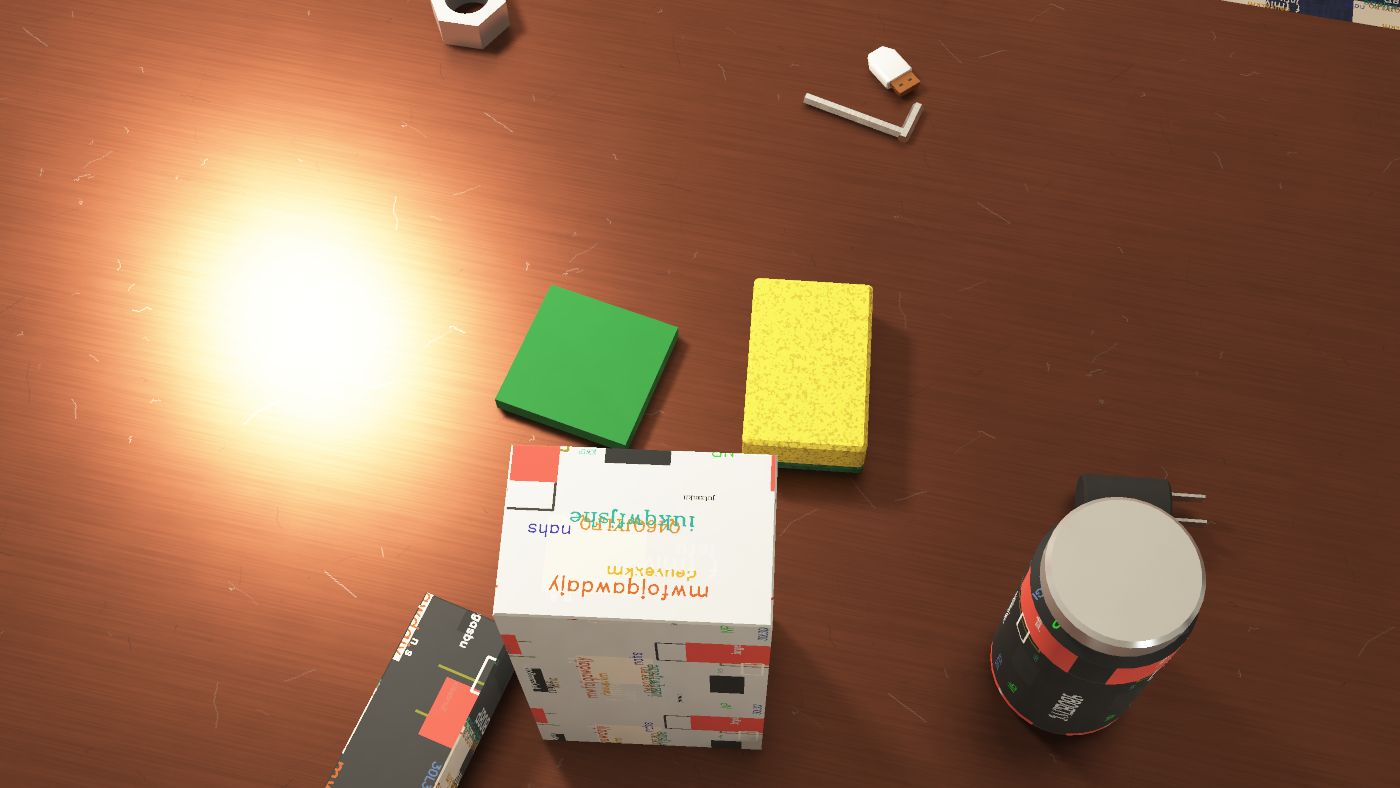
<question>In terms of distance to the camera, which is greater: the jar near (x=1097, y=615) or the sponge near (x=809, y=374)?</question>
<answer>The sponge.</answer>
<question>Depth estimate for the box near (x=640, y=592), please.</question>
<answer>56.9 cm.</answer>
<question>Work out how far the point at (x=521, y=367) is from the camera's viewpoint.</question>
<answer>79.9 cm.</answer>
<question>Under 50 cm from the camera, the tile near (x=587, y=368)? True or false?</question>
<answer>False.</answer>
<question>Estimate depth: the point at (x=659, y=396).</question>
<answer>80.2 cm.</answer>
